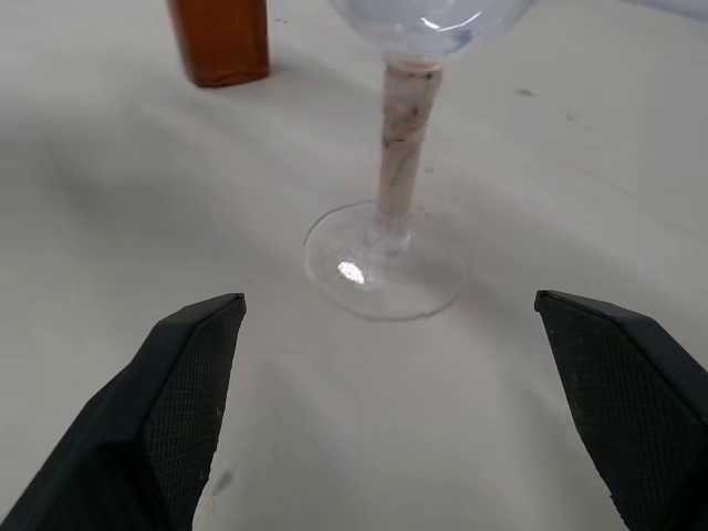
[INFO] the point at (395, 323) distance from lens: 0.17 metres.
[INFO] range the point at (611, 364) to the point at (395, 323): 0.10 metres.
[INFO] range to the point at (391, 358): 0.16 metres.
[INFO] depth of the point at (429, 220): 0.21 metres.
